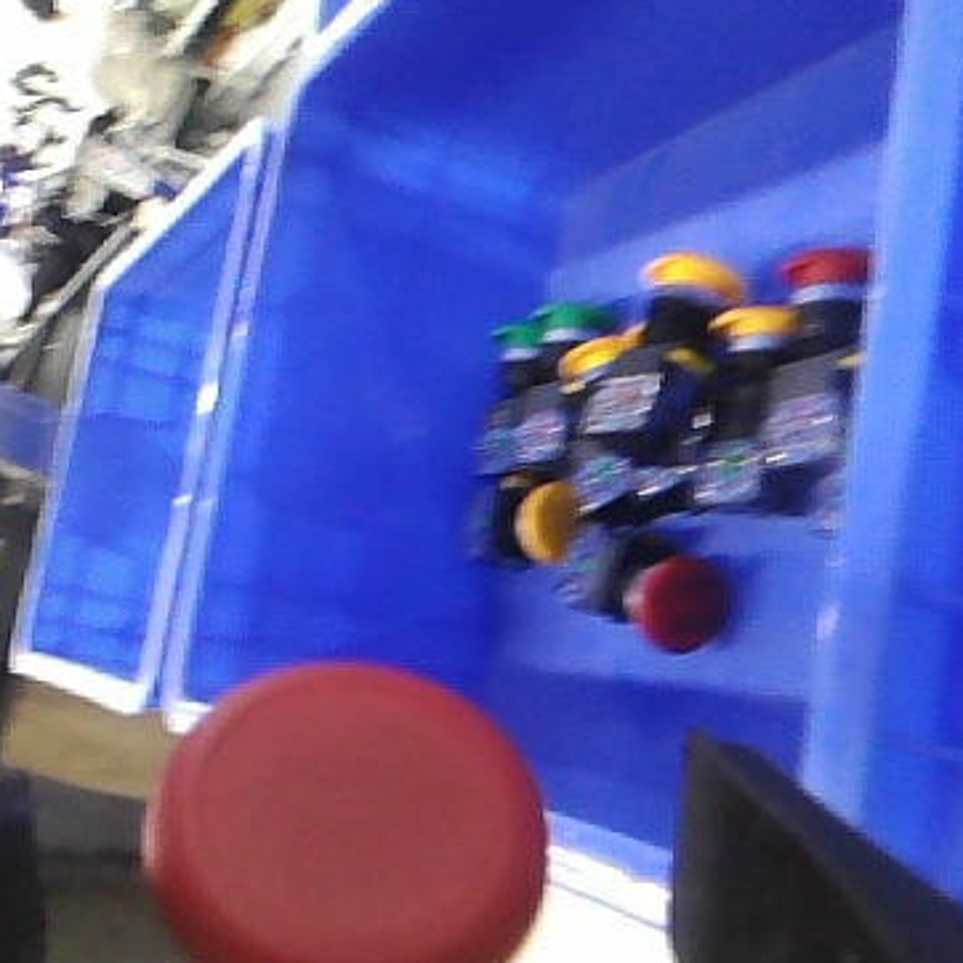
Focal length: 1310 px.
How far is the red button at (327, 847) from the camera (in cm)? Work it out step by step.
True size ≈ 3.6 cm
Edges: (144, 847), (544, 847)
Apparent size = 544 - 144 = 400 px
Distance from the camera = focal length × true size / apparent size = 1310 × 3.6 / 400 = 11.8 cm
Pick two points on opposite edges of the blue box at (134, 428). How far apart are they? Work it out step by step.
True size ≈ 32.8 cm
Edges: (79, 693), (185, 190)
Apparent size = √((185 - 79)² + (693 - 190)²) = 514 px
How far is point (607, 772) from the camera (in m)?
0.551
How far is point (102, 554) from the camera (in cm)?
106.3
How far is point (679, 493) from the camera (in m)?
0.522
